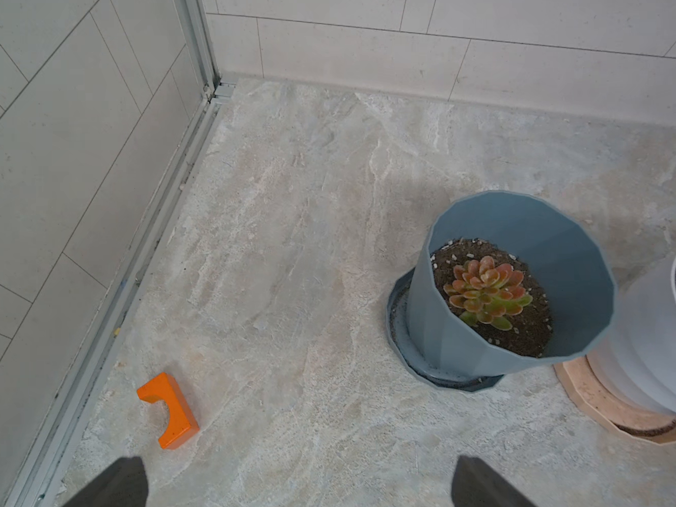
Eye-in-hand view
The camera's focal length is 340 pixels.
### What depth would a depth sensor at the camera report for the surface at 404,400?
around 343 mm

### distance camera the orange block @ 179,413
around 289 mm

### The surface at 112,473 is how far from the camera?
around 74 mm

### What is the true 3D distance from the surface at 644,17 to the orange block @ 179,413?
around 689 mm

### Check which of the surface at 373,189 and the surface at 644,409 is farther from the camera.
the surface at 373,189

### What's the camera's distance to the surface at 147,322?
around 355 mm

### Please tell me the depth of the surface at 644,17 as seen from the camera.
around 488 mm

